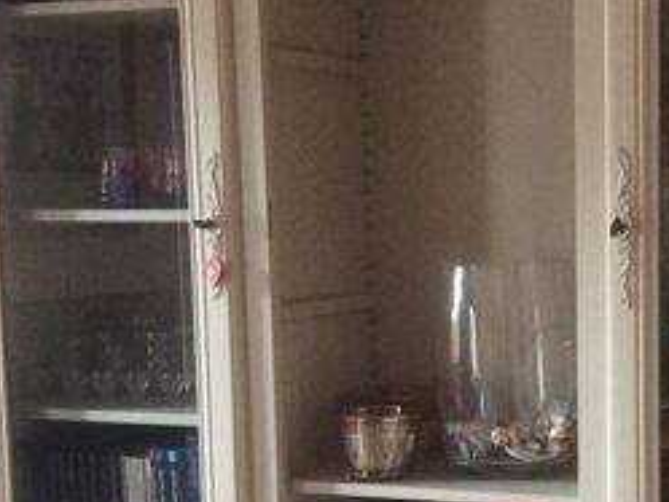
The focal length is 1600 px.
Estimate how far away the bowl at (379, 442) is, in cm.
236.1
